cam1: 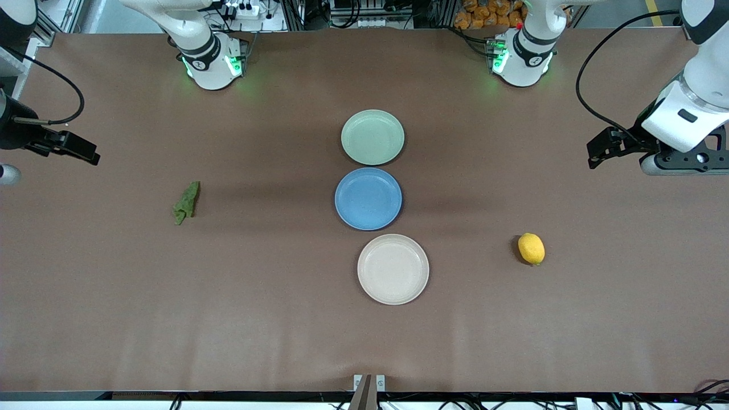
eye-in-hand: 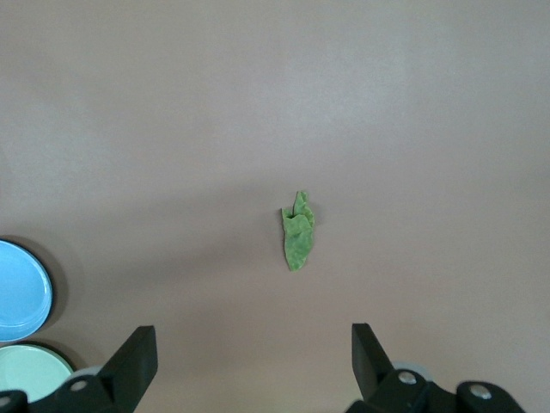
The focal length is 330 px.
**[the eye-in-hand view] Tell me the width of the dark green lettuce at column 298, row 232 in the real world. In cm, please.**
The real width of the dark green lettuce at column 298, row 232 is roughly 5.3 cm.

